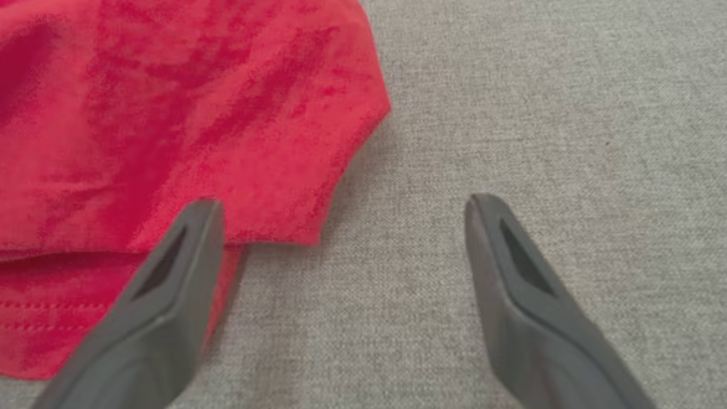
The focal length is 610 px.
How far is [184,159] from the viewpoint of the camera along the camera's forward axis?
0.503ft

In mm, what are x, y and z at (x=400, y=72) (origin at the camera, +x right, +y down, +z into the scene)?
(13, -47, 214)

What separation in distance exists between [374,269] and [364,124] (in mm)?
38

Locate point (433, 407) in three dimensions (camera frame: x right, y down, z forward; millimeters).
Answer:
(15, 44, 131)

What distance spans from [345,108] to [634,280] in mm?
83

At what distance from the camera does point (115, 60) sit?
0.460 feet

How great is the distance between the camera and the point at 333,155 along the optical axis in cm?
15.5

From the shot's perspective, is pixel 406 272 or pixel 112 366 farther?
pixel 406 272

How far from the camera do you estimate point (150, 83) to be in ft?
0.48

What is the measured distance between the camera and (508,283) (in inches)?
3.50

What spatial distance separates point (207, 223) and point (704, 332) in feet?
0.36

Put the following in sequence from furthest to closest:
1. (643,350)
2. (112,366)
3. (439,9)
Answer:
(439,9), (643,350), (112,366)

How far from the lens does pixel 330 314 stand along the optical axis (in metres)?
0.15

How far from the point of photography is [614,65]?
202 mm

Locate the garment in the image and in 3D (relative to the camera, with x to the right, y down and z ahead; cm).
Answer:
[67, 79], at (-6.7, -2.9, 13.8)

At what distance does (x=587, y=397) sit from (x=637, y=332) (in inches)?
2.90

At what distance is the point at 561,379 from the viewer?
74 millimetres

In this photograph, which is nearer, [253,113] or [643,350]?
[643,350]
